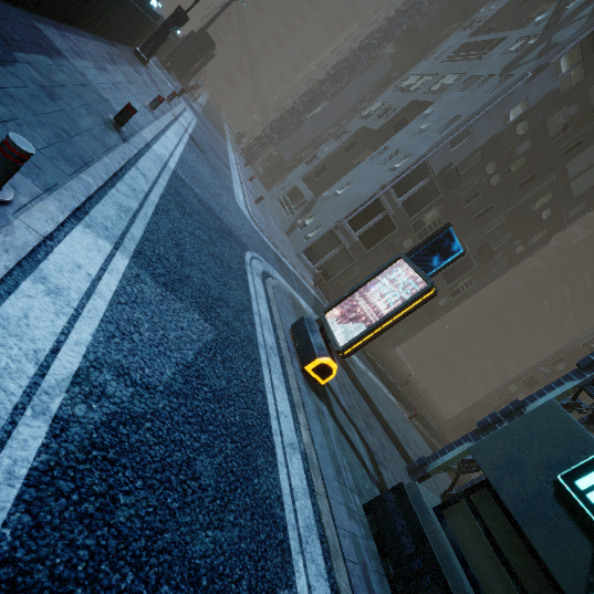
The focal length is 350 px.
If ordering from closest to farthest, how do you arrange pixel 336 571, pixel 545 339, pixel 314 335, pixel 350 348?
pixel 336 571 → pixel 350 348 → pixel 314 335 → pixel 545 339

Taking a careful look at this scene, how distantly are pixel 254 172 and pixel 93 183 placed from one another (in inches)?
1184

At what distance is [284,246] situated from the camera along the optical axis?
60.8ft

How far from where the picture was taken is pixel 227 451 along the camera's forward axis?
395cm

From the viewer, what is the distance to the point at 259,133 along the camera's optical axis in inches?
2101

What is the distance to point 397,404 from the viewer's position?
16.8m

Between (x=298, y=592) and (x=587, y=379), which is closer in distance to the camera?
(x=298, y=592)

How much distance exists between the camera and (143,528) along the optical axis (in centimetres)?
258

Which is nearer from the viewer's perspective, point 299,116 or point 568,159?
point 568,159

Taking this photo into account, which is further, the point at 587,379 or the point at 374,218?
the point at 374,218

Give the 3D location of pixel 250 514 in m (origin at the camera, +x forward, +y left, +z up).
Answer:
(3.58, 0.48, -2.27)

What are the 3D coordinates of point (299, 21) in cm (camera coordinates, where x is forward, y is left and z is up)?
(7116, -57, 5299)

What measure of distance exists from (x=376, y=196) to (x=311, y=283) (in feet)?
19.5

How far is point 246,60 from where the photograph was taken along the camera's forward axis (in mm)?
71424

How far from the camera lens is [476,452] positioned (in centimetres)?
534

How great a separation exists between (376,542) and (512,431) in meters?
2.72

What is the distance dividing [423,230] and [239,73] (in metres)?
66.2

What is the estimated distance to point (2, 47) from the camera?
236 inches

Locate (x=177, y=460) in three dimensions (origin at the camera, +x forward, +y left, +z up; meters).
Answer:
(3.27, 1.11, -1.54)

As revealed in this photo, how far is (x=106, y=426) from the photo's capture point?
2.91 meters

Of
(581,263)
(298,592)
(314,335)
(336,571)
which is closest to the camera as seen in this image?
(298,592)

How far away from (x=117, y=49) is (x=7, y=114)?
1278 centimetres

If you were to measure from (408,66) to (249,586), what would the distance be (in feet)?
116
